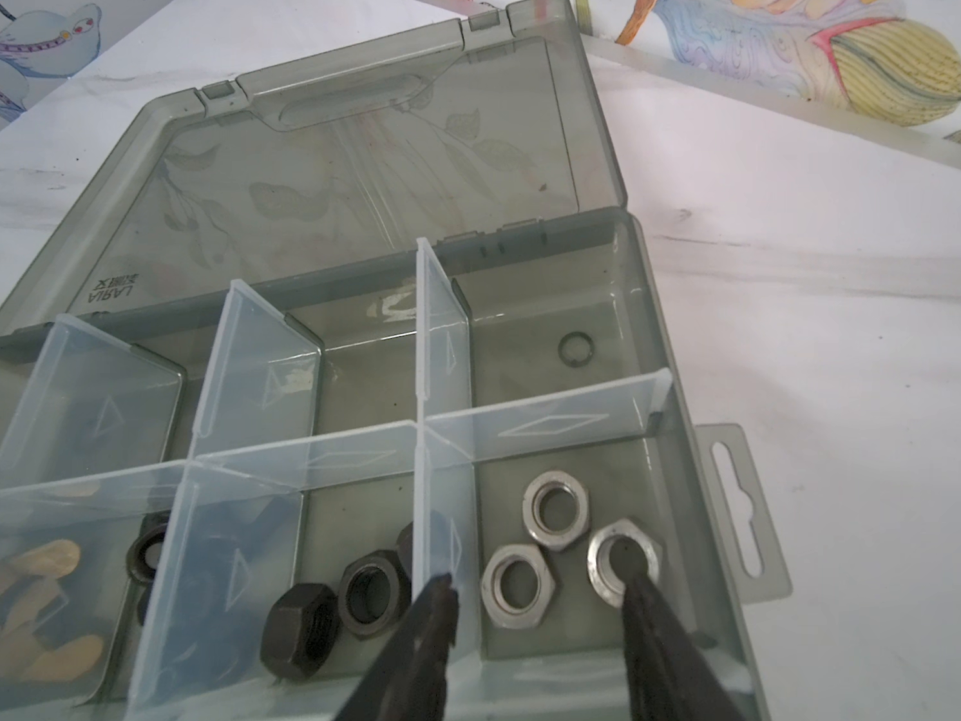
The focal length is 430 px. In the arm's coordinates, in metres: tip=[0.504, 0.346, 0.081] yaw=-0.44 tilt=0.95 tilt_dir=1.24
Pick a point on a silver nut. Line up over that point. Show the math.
Silver nut: pixel (513, 618)
Spot straight below the gripper: (554, 594)
Offset right in the image ≈ -0.014 m
Offset up in the image ≈ -0.006 m
Image right, in the arm's axes = (cos(yaw), sin(yaw)) = (cos(-0.44), sin(-0.44)) = (0.905, -0.426)
Image up, in the arm's axes = (-sin(yaw), cos(yaw)) = (0.426, 0.905)
Move = offset right × image right + offset up × image up = -0.014 × (0.905, -0.426) + (-0.006) × (0.426, 0.905) = (-0.015, 0.001) m
Target = tip + move = (0.504, 0.346) + (-0.015, 0.001) = (0.489, 0.347) m
Distance to move = √((-0.015)² + 0.001²) = 0.015 m
Already lined up (within 0.02 m)? 0.015 < 0.02, so yes
